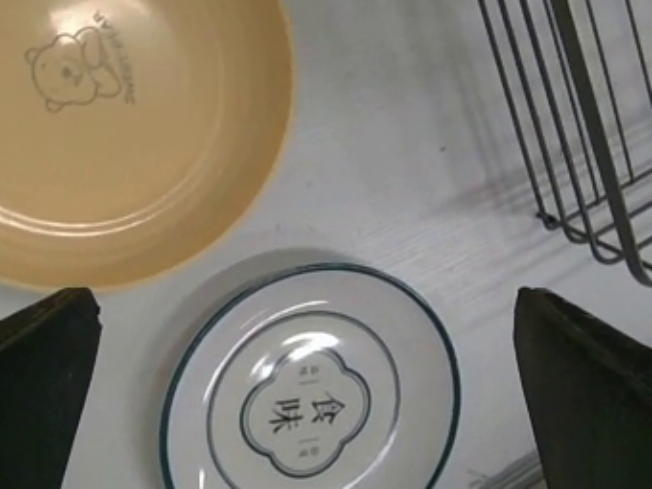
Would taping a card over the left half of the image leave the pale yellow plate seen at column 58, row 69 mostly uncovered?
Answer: No
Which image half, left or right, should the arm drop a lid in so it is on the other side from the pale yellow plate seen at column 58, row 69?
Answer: Right
